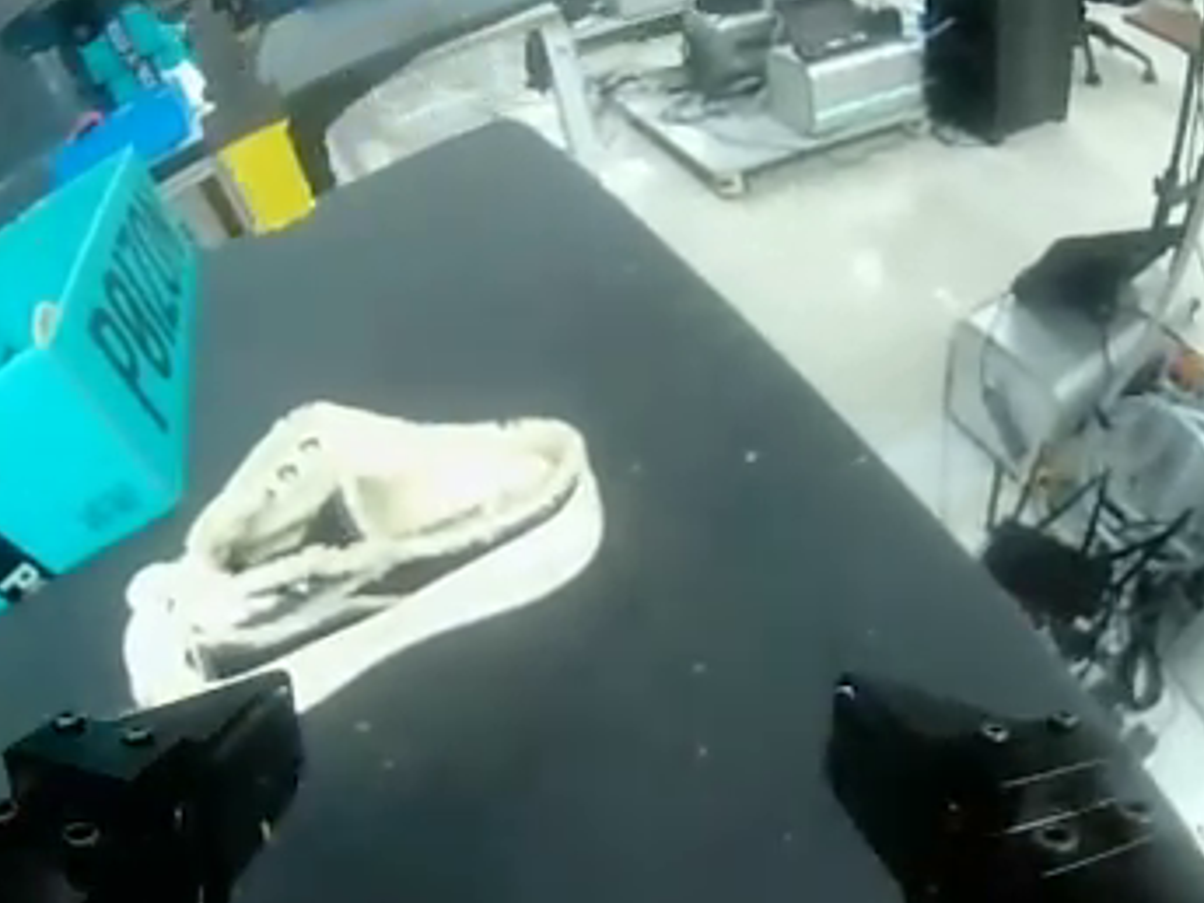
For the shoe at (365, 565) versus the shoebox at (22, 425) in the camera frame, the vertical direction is down.
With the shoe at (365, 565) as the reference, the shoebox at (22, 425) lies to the left in the picture.
